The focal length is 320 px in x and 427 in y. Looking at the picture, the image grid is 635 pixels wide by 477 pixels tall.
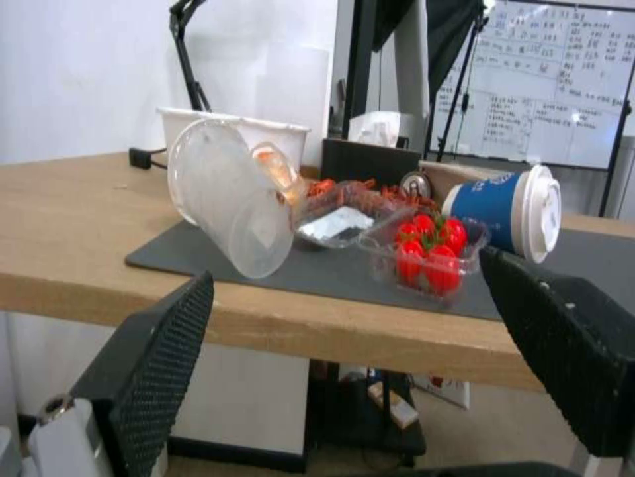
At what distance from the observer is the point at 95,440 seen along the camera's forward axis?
0.062 m

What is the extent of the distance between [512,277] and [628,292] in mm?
342

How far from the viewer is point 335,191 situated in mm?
454

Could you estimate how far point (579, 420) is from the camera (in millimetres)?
74

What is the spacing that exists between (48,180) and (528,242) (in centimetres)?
62.6

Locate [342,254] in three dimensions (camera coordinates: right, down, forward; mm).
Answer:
(25, 7, 325)

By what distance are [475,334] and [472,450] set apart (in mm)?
1206

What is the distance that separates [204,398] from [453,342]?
941 mm

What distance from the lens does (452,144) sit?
2492 millimetres

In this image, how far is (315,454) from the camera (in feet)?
3.585

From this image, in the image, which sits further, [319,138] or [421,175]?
[319,138]

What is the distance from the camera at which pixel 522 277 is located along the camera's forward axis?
0.092 meters

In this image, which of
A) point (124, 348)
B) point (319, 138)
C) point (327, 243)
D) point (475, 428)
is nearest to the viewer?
point (124, 348)

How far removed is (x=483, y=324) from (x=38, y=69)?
1.078m

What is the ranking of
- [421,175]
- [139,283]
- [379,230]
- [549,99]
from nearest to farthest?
[139,283] → [379,230] → [421,175] → [549,99]

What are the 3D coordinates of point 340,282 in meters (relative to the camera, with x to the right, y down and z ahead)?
(0.019, 0.024, 0.268)

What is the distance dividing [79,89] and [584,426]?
1052 mm

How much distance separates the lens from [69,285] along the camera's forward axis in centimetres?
21.5

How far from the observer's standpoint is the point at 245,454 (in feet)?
3.336

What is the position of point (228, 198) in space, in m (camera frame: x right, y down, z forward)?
(-0.066, -0.026, 0.241)

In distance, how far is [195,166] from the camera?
0.282m

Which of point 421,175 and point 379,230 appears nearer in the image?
point 379,230

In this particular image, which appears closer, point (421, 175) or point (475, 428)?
point (421, 175)
